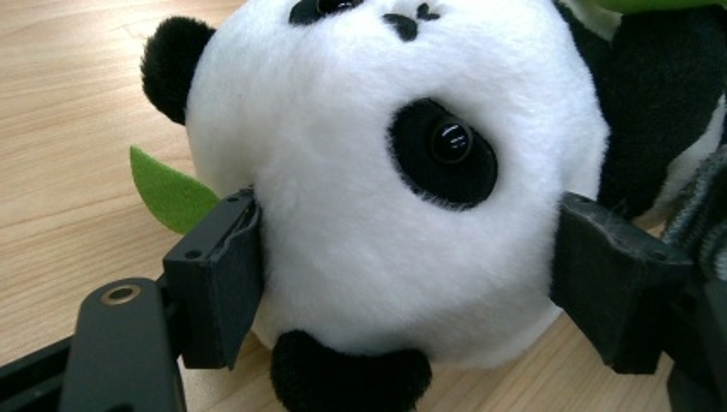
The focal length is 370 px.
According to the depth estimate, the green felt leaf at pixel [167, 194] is 11.9 cm from the camera.
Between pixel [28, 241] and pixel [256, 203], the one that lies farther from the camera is pixel [28, 241].
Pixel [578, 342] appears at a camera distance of 16.2 cm.
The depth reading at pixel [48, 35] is 20.0 cm.
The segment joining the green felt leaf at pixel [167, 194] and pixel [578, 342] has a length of 17.5 cm.
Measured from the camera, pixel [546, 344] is 15.8 cm away.
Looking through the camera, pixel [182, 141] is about 17.8 cm away.
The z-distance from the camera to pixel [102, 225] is 14.5 cm.
